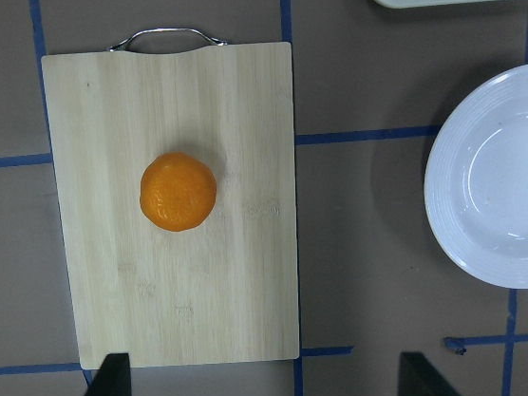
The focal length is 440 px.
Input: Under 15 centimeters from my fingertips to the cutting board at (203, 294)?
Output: Nope
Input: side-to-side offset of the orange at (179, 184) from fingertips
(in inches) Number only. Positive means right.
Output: -2.2
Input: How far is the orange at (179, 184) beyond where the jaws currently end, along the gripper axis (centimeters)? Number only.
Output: 23.0
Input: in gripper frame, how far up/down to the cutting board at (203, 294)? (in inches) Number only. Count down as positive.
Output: 2.9
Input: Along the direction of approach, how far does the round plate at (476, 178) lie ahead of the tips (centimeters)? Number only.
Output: 29.7
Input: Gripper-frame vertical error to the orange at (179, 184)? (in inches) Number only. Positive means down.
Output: -2.0
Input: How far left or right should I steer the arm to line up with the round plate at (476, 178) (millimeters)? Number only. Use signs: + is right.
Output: 239
